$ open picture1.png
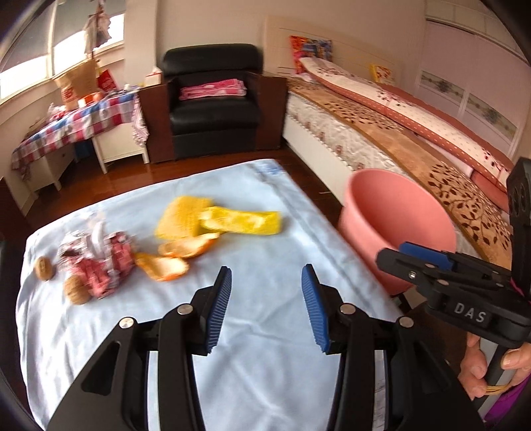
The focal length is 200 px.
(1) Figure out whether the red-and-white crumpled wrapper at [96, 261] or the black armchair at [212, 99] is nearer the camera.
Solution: the red-and-white crumpled wrapper
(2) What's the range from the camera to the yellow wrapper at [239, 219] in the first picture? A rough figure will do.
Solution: 24 cm
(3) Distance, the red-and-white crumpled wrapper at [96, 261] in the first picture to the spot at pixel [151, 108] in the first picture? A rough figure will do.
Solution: 113 cm
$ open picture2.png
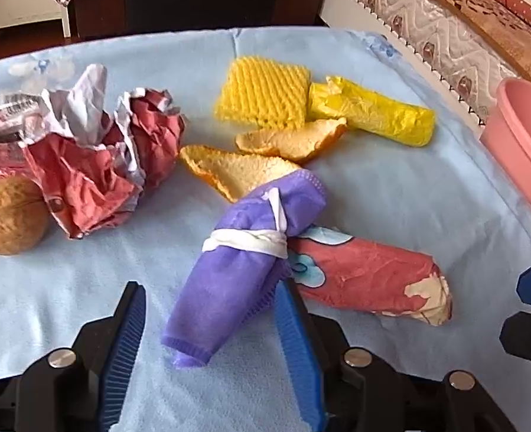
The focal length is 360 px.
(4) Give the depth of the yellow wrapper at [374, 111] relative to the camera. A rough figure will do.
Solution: 22 cm
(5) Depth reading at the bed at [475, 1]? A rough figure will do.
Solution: 68 cm
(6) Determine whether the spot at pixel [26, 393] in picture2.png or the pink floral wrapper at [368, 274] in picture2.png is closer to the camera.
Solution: the spot at pixel [26, 393] in picture2.png
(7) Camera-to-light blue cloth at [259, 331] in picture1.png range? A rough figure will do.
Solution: 18 cm
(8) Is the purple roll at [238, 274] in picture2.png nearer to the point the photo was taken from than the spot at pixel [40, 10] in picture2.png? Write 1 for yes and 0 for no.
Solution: 1
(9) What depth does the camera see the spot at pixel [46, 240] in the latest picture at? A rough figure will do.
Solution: 15 cm
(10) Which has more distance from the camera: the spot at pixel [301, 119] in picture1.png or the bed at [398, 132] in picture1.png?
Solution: the spot at pixel [301, 119] in picture1.png
